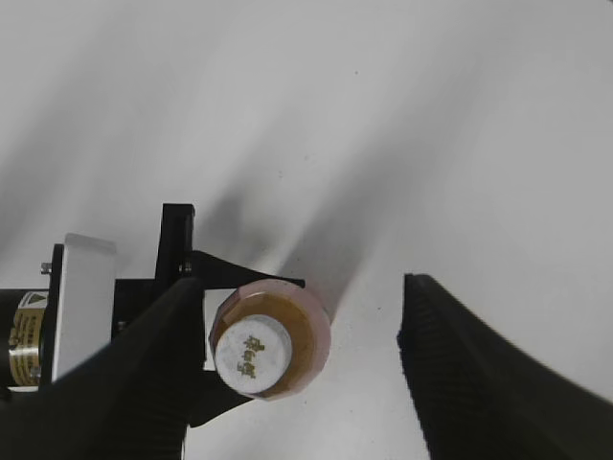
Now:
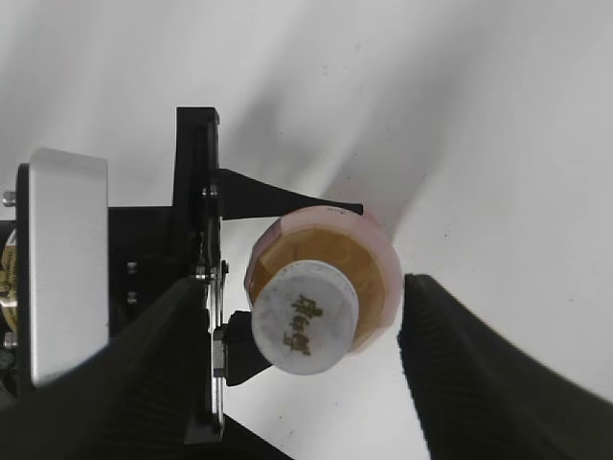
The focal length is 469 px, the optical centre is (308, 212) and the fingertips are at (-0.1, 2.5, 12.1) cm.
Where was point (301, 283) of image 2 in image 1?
[250, 328]
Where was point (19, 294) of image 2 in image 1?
[45, 339]
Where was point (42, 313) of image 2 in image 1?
[64, 350]
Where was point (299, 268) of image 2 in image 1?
[250, 318]
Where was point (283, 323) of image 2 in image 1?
[237, 355]
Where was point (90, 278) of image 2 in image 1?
[100, 325]
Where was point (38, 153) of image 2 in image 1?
[69, 237]
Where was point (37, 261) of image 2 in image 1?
[64, 312]
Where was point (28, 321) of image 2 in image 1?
[52, 356]
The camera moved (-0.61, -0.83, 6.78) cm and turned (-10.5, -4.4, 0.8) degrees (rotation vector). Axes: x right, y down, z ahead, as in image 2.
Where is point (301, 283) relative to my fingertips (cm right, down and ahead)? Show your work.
Same point in image 1: (250, 328)
Lens distortion: small
Corrected for the turn = (250, 328) rotated by (10.5, 4.4, -0.8) degrees = (288, 240)
Shift in y = 240 - 283 = -43 px
Pixels from centre = 240 - 212 = 28 px
Depth = (focal length * move down - pixels from centre * move ahead) / shift = (469 * (-0.83) - 28 * 6.78) / (-43) = (-389.27 - 189.84) / (-43) = -579.11 / (-43) = 13.5 cm
Right of the camera = (x - centre x) * depth / focal length = (301 - 308) * 13.5 / 469 = -0.2 cm
Down from the camera = (y - centre y) * depth / focal length = (283 - 212) * 13.5 / 469 = 2.0 cm
From the fingertips = (right, down, depth) - fingertips = (-0.2, 2.0, 13.5) - (-0.1, 2.5, 12.1) = (-0.1, -0.5, 1.4) cm
Would closing now pinch that exact spot? maybe
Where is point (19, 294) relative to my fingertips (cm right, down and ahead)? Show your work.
Same point in image 1: (45, 339)
Lens distortion: small
Corrected for the turn = (45, 339) rotated by (10.5, 4.4, -0.8) degrees = (99, 250)
Shift in x = 99 - 19 = 80 px
Pixels from centre = 99 - 308 = -209 px
Depth = (focal length * move right - pixels from centre * move ahead) / shift = (469 * (-0.61) - (-209) * 6.78) / 80 = (-286.09 - (-1417.02)) / 80 = 1130.93 / 80 = 14.1 cm
Right of the camera = (x - centre x) * depth / focal length = (19 - 308) * 14.1 / 469 = -8.7 cm
Down from the camera = (y - centre y) * depth / focal length = (294 - 212) * 14.1 / 469 = 2.5 cm
From the fingertips = (right, down, depth) - fingertips = (-8.7, 2.5, 14.1) - (-0.1, 2.5, 12.1) = (-8.6, 0.0, 2.0) cm
Would closing now pinch that exact spot? no
